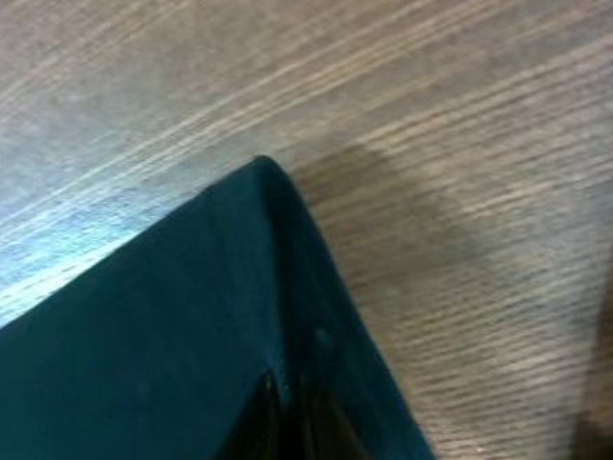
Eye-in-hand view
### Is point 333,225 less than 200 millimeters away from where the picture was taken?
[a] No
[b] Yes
[b]

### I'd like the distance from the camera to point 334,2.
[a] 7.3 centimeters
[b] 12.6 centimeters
[b]

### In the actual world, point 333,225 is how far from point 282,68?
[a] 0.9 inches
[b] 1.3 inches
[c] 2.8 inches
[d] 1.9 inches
[d]

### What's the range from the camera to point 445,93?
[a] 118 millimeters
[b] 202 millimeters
[a]

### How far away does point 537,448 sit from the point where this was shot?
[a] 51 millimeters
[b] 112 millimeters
[b]

